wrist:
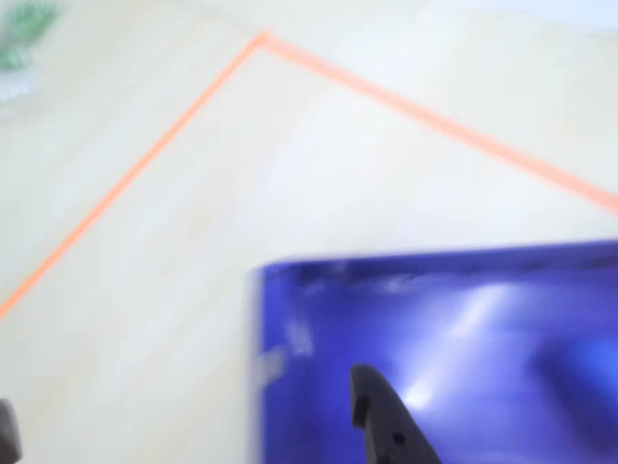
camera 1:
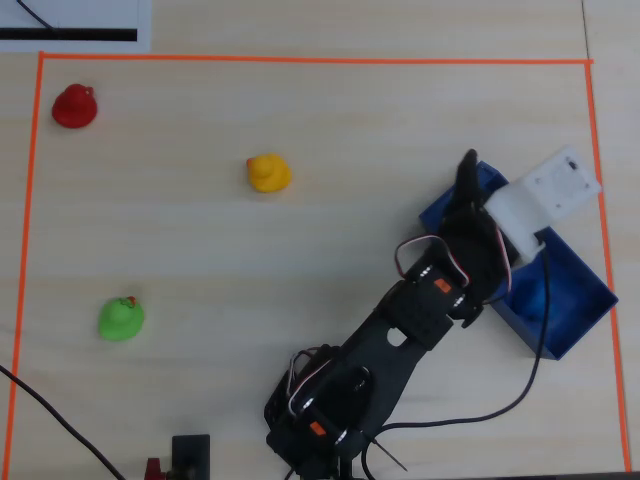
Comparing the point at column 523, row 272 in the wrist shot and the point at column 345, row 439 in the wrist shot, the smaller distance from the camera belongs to the point at column 345, row 439 in the wrist shot.
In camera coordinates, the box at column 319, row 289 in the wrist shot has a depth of 0.280m.
